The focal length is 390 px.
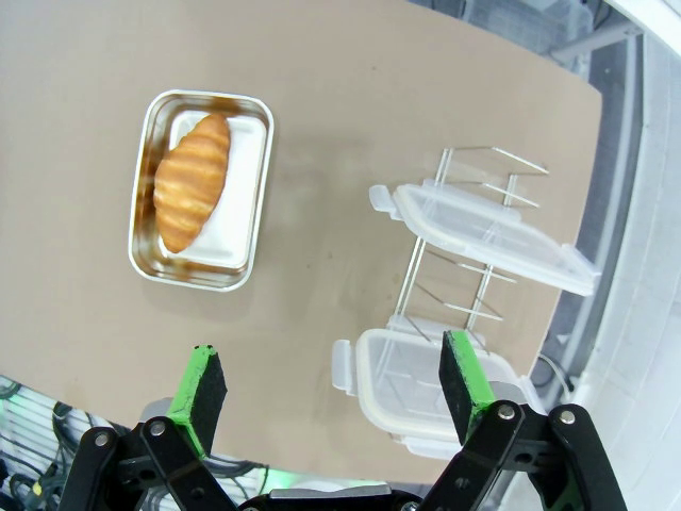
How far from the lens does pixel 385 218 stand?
42.1cm

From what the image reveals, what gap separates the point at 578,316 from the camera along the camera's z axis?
144.3 cm

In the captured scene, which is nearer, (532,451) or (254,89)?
(532,451)

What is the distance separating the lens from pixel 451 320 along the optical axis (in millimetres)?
446

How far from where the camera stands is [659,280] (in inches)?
45.42

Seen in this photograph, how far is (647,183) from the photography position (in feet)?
4.18

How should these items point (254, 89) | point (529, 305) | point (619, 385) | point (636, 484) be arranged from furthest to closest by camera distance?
point (619, 385), point (636, 484), point (529, 305), point (254, 89)

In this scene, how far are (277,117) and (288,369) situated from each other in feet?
0.93

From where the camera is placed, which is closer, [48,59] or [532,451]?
[532,451]

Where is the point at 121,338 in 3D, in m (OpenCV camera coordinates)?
(-0.271, 0.092, 0.411)

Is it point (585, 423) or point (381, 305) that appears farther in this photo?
point (381, 305)

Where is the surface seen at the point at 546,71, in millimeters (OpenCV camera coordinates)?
(262, -248, 413)

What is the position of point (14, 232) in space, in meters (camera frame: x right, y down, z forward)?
(-0.440, -0.040, 0.379)

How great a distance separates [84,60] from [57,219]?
8.05 inches

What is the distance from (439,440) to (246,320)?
242mm

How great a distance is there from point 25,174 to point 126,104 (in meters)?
0.18

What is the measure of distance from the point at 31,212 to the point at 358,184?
1.375ft

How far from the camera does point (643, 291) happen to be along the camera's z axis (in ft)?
4.04

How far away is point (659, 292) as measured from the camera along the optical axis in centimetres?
114.6

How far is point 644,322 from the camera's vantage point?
119.3 cm

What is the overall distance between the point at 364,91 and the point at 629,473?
5.042ft

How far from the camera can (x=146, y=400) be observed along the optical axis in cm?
42.3

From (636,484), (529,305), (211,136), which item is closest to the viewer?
(211,136)
